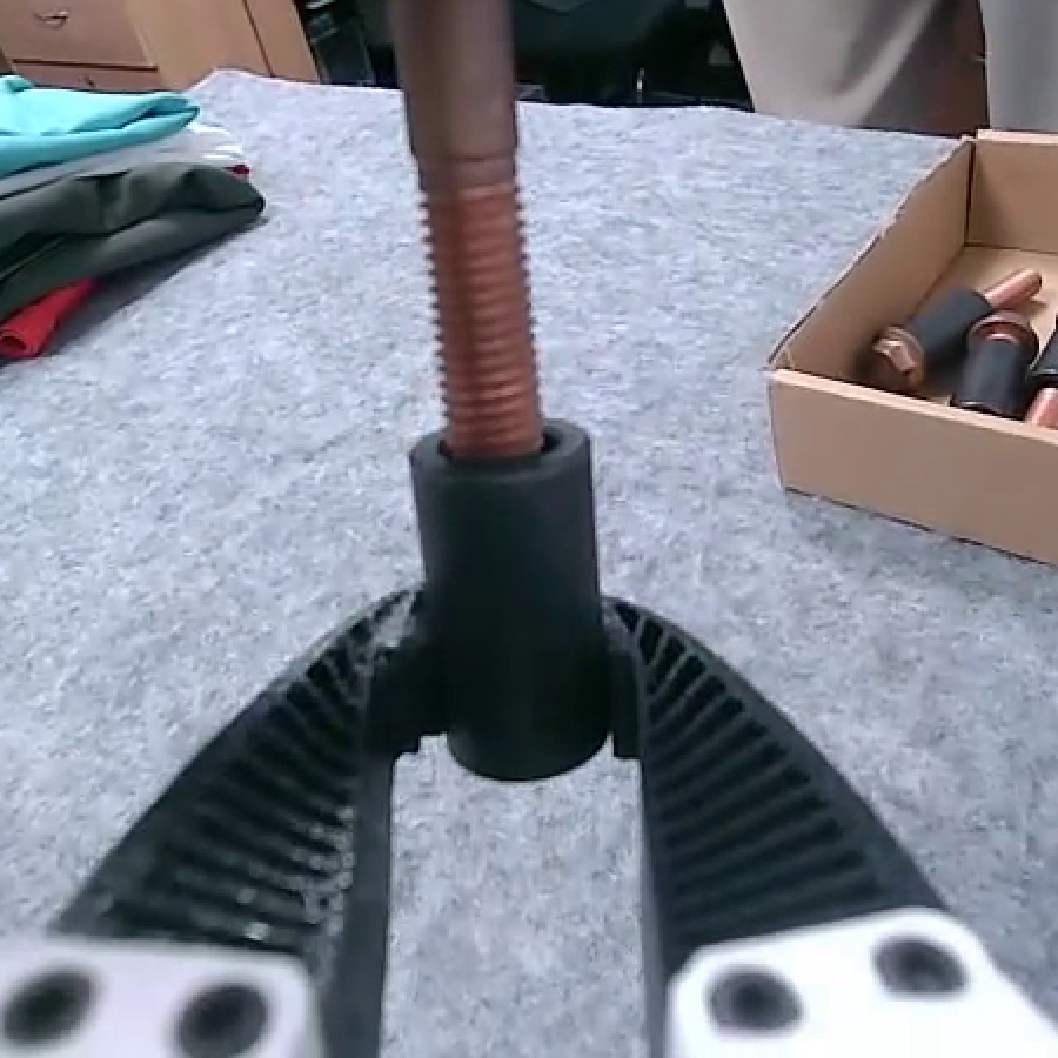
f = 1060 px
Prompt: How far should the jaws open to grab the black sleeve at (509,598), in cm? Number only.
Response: 2

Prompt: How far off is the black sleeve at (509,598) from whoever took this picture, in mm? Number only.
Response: 115

